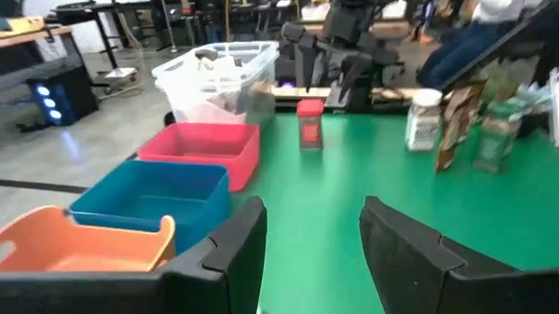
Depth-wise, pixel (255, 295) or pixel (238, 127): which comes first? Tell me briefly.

Pixel (255, 295).

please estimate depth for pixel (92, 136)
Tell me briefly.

Its depth is about 299.3 centimetres.

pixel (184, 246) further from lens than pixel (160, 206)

no

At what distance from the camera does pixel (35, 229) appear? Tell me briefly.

36.6 centimetres from the camera.

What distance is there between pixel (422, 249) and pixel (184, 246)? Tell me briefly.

Best guess: 34.7 centimetres.

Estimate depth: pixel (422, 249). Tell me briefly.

Maybe 6.6 centimetres.

